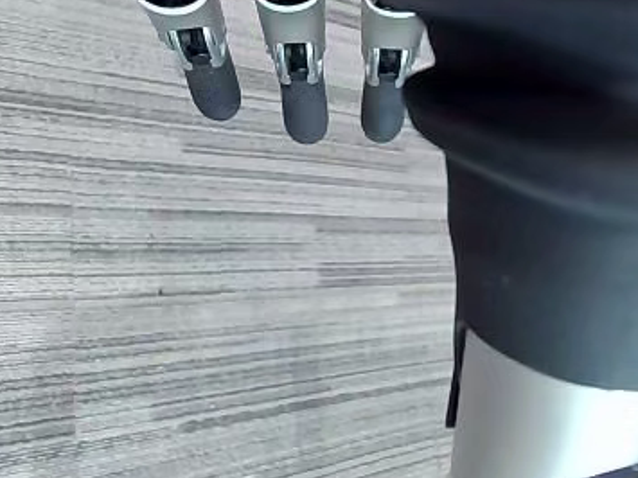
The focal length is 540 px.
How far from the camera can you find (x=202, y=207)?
659mm

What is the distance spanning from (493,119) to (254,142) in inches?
25.59

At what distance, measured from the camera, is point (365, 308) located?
2.431ft

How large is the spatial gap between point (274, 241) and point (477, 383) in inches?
24.28

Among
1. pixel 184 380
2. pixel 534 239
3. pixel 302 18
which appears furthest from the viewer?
pixel 184 380

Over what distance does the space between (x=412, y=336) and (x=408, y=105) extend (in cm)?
72.1

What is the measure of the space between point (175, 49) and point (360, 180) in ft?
2.016

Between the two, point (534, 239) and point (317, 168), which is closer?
point (534, 239)

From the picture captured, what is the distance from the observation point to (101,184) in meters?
0.615

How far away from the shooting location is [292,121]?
187mm

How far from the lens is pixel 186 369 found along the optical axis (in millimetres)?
637

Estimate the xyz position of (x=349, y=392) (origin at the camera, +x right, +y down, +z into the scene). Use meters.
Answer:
(0.041, 0.197, 0.717)

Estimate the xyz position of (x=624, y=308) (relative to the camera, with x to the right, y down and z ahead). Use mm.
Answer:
(37, 9, 63)

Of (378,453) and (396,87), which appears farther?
(378,453)

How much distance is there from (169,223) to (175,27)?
51.7 centimetres

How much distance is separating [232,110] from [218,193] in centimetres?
48.9

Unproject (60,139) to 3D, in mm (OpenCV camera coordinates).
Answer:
(-259, -103, 602)

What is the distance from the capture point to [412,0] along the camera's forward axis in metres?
0.064

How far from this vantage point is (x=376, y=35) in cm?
13.0

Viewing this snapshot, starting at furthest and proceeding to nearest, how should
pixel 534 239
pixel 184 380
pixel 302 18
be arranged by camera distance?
pixel 184 380 > pixel 302 18 > pixel 534 239

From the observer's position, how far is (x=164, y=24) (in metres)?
0.139

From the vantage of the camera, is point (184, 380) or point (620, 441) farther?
point (184, 380)

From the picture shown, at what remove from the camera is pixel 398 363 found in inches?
29.69
